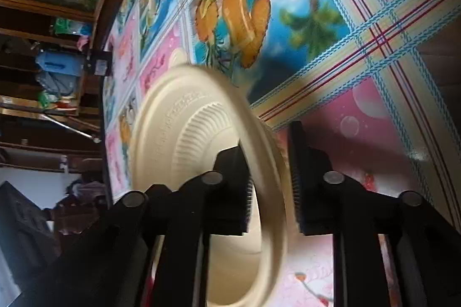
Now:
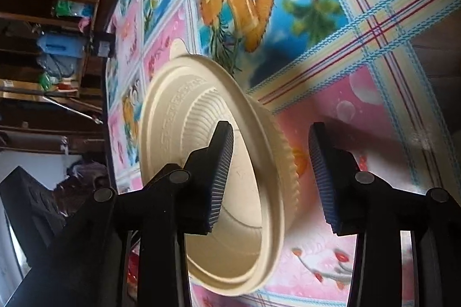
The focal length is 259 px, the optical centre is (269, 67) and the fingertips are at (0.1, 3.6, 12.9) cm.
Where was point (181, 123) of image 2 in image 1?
[176, 140]
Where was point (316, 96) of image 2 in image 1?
[318, 112]
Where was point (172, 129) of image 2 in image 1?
[166, 146]
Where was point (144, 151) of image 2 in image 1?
[136, 167]
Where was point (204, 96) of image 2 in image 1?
[202, 112]
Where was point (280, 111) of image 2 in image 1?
[281, 128]
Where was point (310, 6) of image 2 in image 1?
[308, 17]
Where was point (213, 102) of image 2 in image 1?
[210, 119]
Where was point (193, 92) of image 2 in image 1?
[190, 106]
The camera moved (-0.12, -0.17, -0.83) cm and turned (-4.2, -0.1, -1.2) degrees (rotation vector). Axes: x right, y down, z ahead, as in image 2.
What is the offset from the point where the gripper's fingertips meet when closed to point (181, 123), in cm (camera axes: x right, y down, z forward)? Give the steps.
In image 1: (176, 140)
Lens distortion: small
Without the rotation = (176, 140) rotated by (4.2, 0.1, 1.2) degrees = (177, 118)
Disparity in y = 118 - 123 = -5 px, too small to triangulate
Depth ≈ 18.7 cm
Right of the camera ≈ -6.7 cm
Down from the camera ≈ 4.2 cm
From the fingertips = (right, down, depth) - fingertips = (-6.7, 4.2, 18.7) - (0.1, 3.6, 12.9) = (-6.8, 0.6, 5.8) cm
Would closing now pinch that exact spot? no
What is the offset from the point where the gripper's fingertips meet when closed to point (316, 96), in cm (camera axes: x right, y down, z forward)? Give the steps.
In image 1: (318, 112)
Lens distortion: small
Without the rotation = (318, 112) rotated by (4.2, 0.1, 1.2) degrees = (317, 94)
Disparity in y = 94 - 96 = -2 px, too small to triangulate
Depth ≈ 12.9 cm
Right of the camera = (x - centre x) × depth / focal length = (316 - 269) × 12.9 / 259 = 2.3 cm
Down from the camera = (y - centre y) × depth / focal length = (96 - 67) × 12.9 / 259 = 1.4 cm
From the fingertips = (right, down, depth) - fingertips = (2.3, 1.4, 12.9) - (0.1, 3.6, 12.9) = (2.2, -2.2, 0.0) cm
Would closing now pinch that exact spot? no
